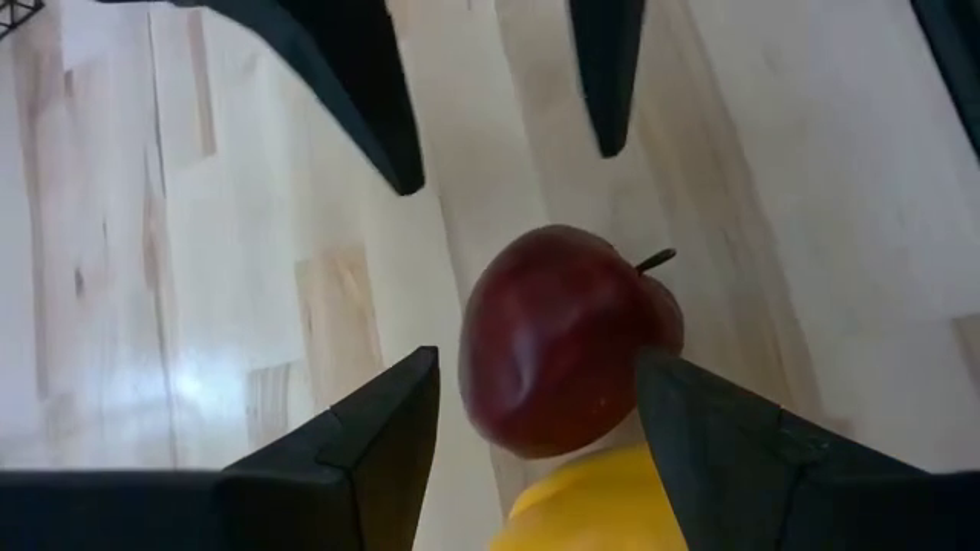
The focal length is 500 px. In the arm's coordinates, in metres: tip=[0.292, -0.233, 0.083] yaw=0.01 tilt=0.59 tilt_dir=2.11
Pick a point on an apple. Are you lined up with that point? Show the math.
Apple: at (570, 308)
Where the gripper would land: (566, 364)
Gap right in the image ≈ 0.002 m
Gap up in the image ≈ 0.015 m
Image right, in the arm's axes = (cos(yaw), sin(yaw)) = (cos(0.01), sin(0.01)) = (1.000, 0.010)
Image up, in the arm's axes = (-sin(yaw), cos(yaw)) = (-0.010, 1.000)
Move = gap right * image right + gap up * image up = 0.002 * (1.000, 0.010) + 0.015 * (-0.010, 1.000) = (0.002, 0.015) m
Target = tip + move = (0.292, -0.233) + (0.002, 0.015) = (0.294, -0.218) m
Length of the move = sqrt(0.002^2 + 0.015^2) = 0.015 m
Lined up (within 0.02 m)? 0.015 < 0.02, so yes
